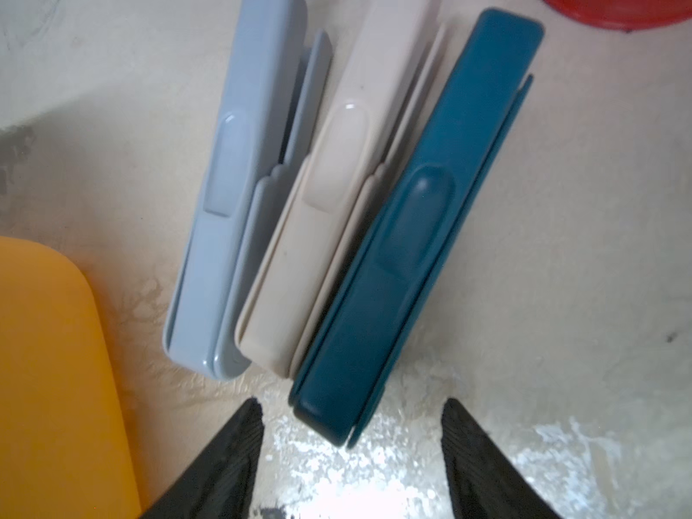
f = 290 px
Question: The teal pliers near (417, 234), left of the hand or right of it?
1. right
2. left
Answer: 1. right

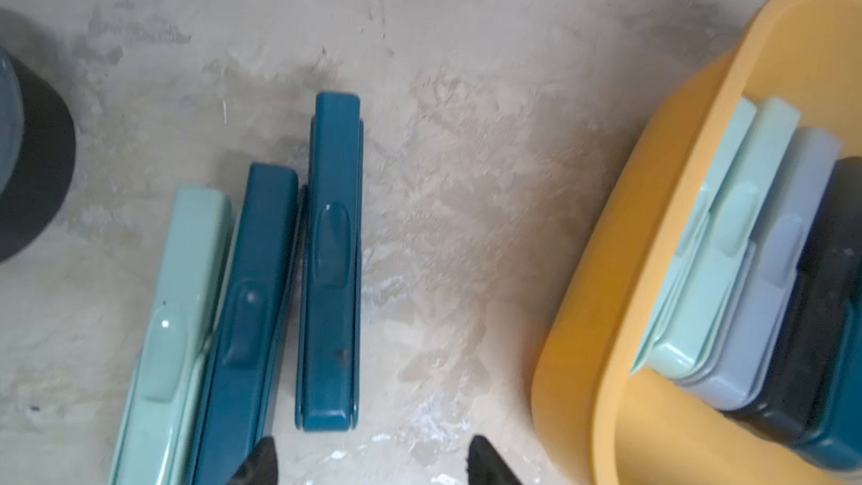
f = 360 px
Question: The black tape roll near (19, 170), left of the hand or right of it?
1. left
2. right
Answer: 1. left

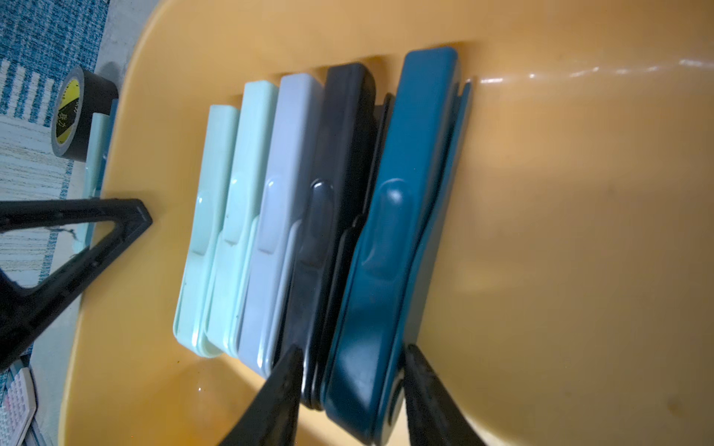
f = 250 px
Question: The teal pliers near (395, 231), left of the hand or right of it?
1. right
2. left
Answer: 1. right

